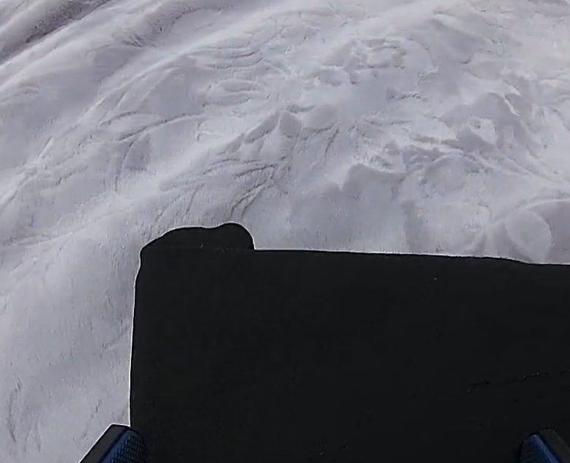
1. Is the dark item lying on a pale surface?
Yes, it is.
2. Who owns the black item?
I can't tell from the photo who owns it.
3. Tell me the distance between the camera and point 384,322. I need it in inches. Just the number.
4.5
4. In this image, is point 279,188 over 3 inches away from the camera? Return a boolean.
true
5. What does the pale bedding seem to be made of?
It seems to be made of soft, plush fabric.
